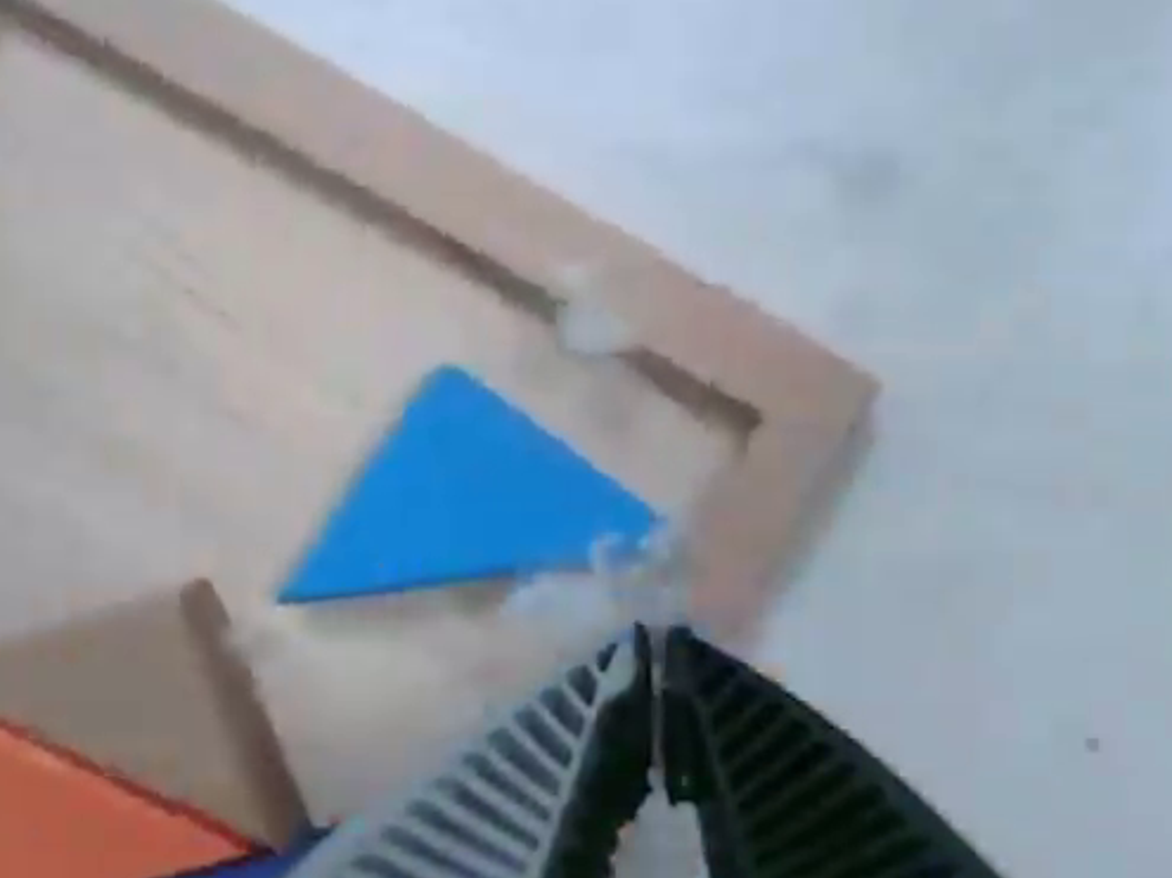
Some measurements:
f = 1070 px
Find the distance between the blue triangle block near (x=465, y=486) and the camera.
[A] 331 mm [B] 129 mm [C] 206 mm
[B]
